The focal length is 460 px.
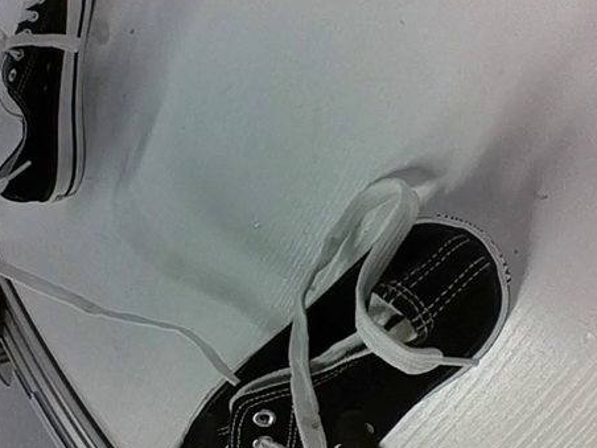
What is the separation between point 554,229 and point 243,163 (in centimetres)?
15.9

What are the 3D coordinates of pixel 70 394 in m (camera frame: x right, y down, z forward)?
(-0.226, 0.174, 0.396)

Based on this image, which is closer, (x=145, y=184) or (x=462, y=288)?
(x=462, y=288)

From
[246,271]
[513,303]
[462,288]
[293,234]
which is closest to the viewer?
[462,288]

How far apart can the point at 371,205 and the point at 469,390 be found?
0.311ft

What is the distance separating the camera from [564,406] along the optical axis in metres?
0.161

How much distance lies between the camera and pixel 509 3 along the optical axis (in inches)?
6.24

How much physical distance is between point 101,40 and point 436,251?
304 millimetres

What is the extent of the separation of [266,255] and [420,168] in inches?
3.76

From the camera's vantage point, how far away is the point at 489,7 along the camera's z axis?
0.164 meters

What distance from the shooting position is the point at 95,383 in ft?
1.204

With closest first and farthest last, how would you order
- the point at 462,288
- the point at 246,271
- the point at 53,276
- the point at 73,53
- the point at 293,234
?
the point at 462,288 < the point at 293,234 < the point at 246,271 < the point at 73,53 < the point at 53,276

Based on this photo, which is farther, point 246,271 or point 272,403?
point 246,271

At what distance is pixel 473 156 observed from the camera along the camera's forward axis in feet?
0.579

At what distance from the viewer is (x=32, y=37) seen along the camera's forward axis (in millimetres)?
280

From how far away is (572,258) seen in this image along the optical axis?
6.20 inches

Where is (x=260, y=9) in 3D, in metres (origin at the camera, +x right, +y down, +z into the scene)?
(-0.020, -0.116, 0.228)

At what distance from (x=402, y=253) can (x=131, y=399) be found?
0.282 metres

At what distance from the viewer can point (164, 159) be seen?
280 mm

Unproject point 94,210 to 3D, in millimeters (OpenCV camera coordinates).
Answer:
(-160, -9, 334)

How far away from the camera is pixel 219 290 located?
0.866ft

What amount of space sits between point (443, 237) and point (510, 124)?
0.190 ft

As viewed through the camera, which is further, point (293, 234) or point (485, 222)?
point (293, 234)
